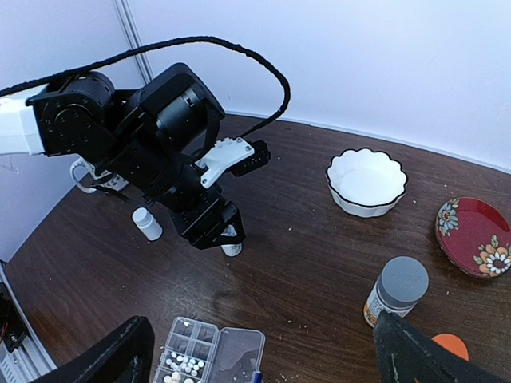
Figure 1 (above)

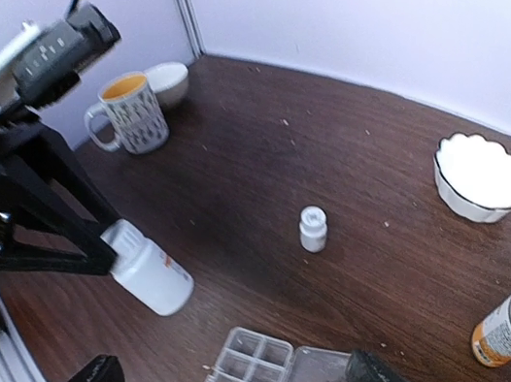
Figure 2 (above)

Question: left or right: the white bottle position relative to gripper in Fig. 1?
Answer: Left

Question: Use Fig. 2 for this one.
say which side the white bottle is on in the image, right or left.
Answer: Left

